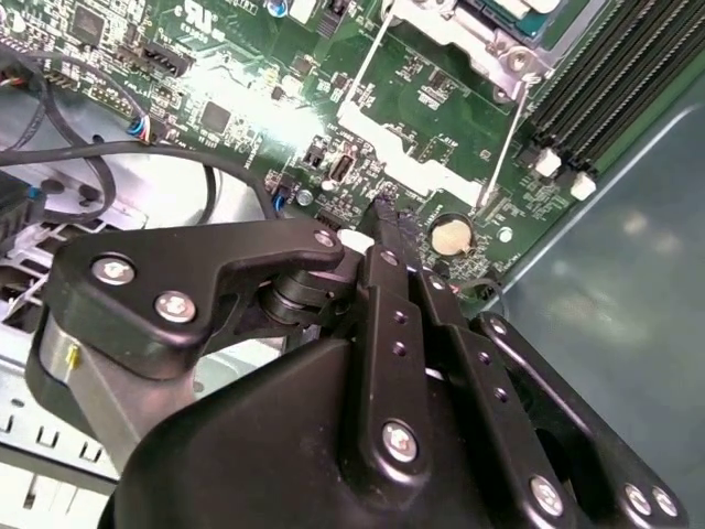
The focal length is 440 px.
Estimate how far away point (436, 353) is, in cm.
10.1
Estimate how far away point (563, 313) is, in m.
0.211
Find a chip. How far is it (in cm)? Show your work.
Pixel: (214, 118)
Edges: (202, 111), (227, 123)
Span in pixels = √((227 - 202)² + (123 - 111)²) = 28 px
Actual span ≈ 1.2 cm
Distance = focal length · actual span / span in pixels = 440 · 1.2 / 28 = 18.9 cm
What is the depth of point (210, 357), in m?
0.160
